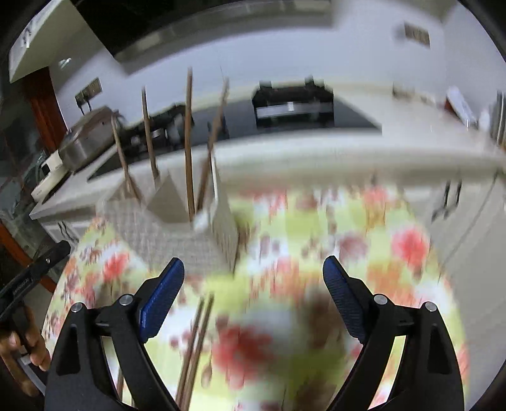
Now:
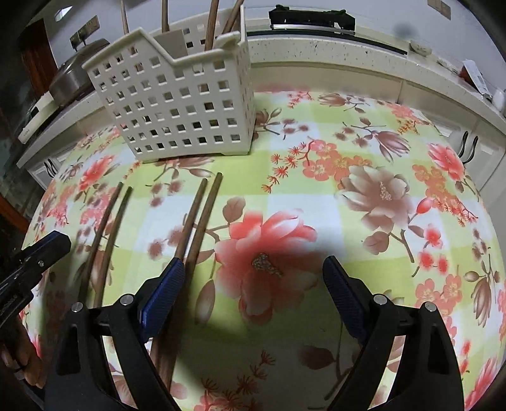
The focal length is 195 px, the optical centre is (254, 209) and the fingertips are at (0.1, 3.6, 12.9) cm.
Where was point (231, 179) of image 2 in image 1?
[219, 299]
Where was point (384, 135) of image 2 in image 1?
[347, 241]
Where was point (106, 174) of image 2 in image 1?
[126, 274]
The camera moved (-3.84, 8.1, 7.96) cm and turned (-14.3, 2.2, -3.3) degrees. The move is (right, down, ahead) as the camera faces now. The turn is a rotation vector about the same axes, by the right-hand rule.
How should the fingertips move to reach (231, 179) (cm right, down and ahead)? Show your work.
In image 1: (219, 299)
Lens distortion: too large to triangulate
Estimated depth ≈ 17.5 cm
Right of the camera = (x - centre x) × depth / focal length = (231 - 254) × 17.5 / 195 = -2.1 cm
Down from the camera = (y - centre y) × depth / focal length = (179 - 209) × 17.5 / 195 = -2.7 cm
Offset = (right, down, depth) - fingertips = (-2.1, -2.7, 17.5) - (0.1, 3.6, 12.9) = (-2.2, -6.3, 4.6) cm
Between the fingers? no
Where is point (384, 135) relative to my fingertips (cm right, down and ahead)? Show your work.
In image 1: (347, 241)
Lens distortion: too large to triangulate
Estimated depth ≈ 19.5 cm
Right of the camera ≈ 16.7 cm
Down from the camera ≈ -9.4 cm
Offset = (right, down, depth) - fingertips = (16.7, -9.4, 19.5) - (0.1, 3.6, 12.9) = (16.6, -13.0, 6.6) cm
Between the fingers? no
